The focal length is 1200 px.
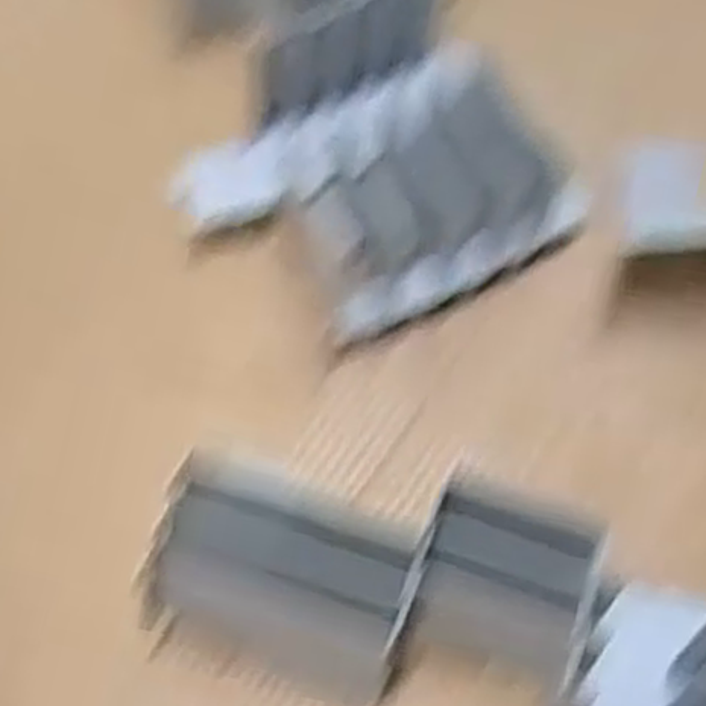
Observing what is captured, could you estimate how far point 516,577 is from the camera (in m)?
0.513

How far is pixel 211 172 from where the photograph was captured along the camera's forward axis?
0.640 meters

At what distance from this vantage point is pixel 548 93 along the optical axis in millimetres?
910

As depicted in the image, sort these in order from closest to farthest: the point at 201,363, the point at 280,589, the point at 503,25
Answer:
the point at 280,589
the point at 201,363
the point at 503,25

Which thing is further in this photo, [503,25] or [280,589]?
[503,25]

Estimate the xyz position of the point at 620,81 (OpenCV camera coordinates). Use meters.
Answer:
(0.198, -0.200, 0.901)

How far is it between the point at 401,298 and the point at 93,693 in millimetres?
252

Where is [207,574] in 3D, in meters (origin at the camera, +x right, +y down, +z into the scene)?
(-0.062, 0.095, 0.509)

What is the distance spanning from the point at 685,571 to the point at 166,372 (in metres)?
0.284

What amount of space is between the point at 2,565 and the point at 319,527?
0.179 metres

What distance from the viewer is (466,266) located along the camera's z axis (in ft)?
2.077

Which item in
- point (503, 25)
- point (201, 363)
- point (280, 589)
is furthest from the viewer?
point (503, 25)

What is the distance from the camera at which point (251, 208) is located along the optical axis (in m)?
0.631

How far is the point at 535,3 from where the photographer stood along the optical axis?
879 mm

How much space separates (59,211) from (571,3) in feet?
1.373

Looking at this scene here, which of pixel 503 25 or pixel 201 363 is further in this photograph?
pixel 503 25

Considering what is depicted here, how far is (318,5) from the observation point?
0.622 m

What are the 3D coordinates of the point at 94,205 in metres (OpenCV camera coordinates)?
(-0.140, -0.079, 0.665)

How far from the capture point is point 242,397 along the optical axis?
616 mm

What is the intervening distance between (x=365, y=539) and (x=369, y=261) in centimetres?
16.9

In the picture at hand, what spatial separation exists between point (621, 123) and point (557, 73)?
6.2cm

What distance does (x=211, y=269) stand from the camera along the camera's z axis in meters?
0.629
